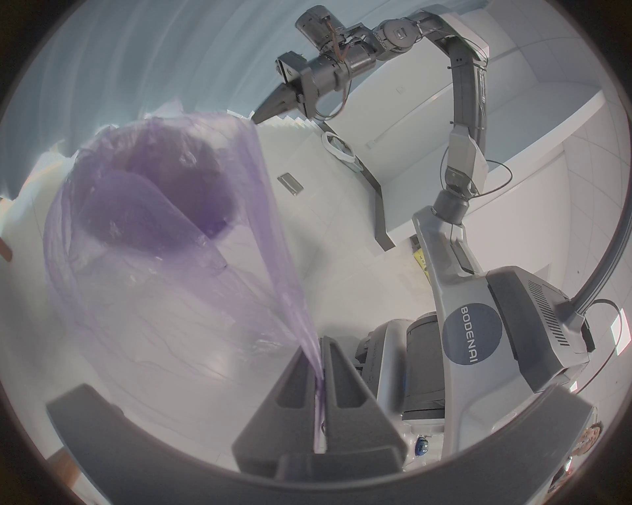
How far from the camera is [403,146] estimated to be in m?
1.586

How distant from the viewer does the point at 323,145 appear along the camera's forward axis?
1437mm

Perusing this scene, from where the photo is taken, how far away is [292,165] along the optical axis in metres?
0.849

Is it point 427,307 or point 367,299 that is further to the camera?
point 427,307

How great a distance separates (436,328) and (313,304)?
0.353 m

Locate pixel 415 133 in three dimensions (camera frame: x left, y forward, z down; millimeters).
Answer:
(-1072, 1454, -1298)

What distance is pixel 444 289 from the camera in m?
0.210

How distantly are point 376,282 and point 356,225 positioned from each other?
384mm

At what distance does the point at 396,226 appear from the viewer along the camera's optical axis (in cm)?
111.3

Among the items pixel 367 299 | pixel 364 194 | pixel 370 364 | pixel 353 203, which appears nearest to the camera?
pixel 370 364

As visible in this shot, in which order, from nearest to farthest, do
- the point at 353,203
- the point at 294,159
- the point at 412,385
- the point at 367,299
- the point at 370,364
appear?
the point at 412,385
the point at 370,364
the point at 367,299
the point at 294,159
the point at 353,203

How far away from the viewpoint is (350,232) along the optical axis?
939mm

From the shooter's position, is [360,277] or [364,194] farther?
[364,194]

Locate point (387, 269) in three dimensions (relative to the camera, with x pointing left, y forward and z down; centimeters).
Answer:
(-47.2, 108.6, 10.6)

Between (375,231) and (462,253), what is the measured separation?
3.265 ft

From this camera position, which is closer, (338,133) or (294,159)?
(294,159)

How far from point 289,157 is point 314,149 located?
469 mm

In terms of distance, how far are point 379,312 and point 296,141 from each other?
1.185 meters

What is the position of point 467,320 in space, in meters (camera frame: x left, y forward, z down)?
(-0.177, 0.151, 0.079)

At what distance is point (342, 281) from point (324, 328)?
0.231 metres

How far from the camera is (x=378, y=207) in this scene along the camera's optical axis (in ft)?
5.016

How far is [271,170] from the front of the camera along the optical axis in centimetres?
70.2

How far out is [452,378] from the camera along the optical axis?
12.4 cm
